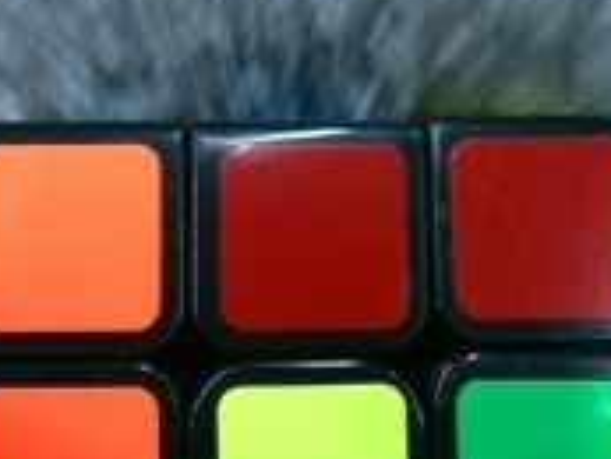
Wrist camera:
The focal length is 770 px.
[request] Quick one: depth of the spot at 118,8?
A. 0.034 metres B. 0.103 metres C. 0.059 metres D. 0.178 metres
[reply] B.
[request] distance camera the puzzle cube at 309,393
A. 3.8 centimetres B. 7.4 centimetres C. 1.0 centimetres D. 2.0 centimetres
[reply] B.
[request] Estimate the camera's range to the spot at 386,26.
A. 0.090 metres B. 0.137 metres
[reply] A.
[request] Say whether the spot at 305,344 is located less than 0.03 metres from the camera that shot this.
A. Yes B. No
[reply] B.
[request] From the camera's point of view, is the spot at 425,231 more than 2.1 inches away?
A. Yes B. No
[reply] A.
